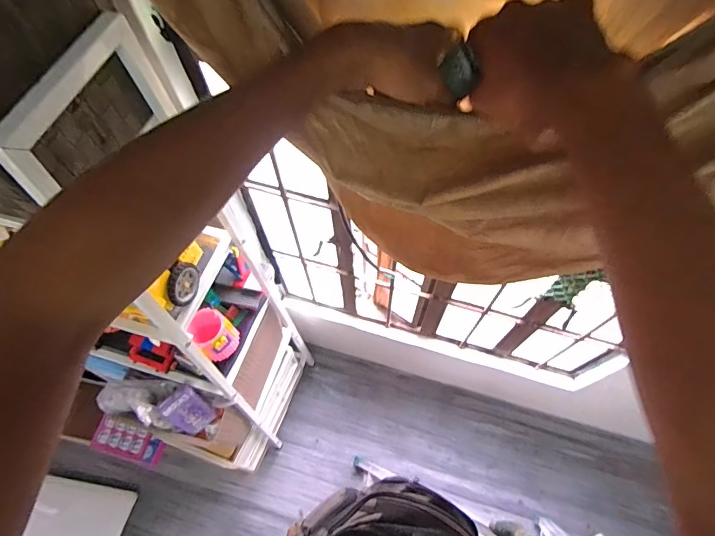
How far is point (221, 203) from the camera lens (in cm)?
27.7

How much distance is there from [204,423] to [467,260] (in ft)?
2.88

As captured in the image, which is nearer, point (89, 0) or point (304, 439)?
point (89, 0)

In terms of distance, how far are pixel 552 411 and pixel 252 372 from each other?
1.17 metres

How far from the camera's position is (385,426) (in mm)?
1753

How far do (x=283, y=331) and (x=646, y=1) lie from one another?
1289mm

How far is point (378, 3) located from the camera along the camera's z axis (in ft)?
1.46

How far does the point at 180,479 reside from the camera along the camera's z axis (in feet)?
5.34

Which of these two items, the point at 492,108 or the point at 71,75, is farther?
the point at 71,75

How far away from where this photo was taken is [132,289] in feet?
0.81

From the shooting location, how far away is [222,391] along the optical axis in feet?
3.41

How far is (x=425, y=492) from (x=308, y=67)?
24.99 inches

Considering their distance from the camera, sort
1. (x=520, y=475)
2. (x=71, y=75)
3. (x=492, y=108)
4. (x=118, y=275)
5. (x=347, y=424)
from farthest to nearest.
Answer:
(x=347, y=424)
(x=520, y=475)
(x=71, y=75)
(x=492, y=108)
(x=118, y=275)

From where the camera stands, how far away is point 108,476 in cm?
165.3

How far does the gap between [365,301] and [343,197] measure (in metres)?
0.95

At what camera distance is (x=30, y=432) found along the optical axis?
0.635 feet

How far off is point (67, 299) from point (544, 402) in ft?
5.68

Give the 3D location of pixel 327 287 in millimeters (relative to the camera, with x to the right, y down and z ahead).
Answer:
(-101, 71, 1466)

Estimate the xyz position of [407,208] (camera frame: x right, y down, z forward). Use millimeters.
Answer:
(47, -53, 380)

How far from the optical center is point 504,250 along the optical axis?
484 millimetres

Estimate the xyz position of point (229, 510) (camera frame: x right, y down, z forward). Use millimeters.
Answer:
(-494, 946, 1605)

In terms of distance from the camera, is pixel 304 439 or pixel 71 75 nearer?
pixel 71 75

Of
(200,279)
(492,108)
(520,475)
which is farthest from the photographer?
(520,475)
